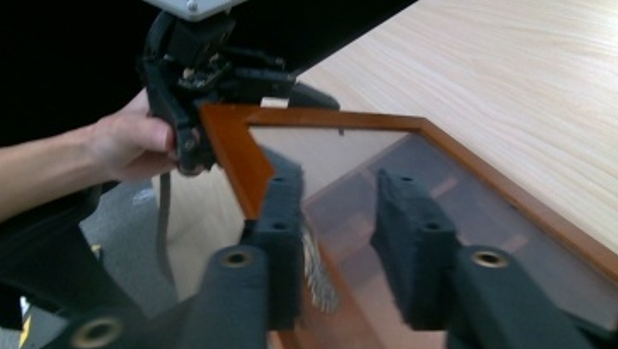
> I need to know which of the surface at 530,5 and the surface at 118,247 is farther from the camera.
Looking at the surface at 530,5 and the surface at 118,247, the one further back is the surface at 118,247.
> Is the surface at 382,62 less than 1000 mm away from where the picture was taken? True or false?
True.
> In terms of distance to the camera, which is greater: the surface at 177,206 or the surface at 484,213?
From the camera's viewpoint, the farther of the surface at 177,206 and the surface at 484,213 is the surface at 177,206.
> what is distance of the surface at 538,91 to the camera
The photo places the surface at 538,91 at a depth of 377 mm.
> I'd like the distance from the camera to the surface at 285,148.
The surface at 285,148 is at a depth of 229 mm.
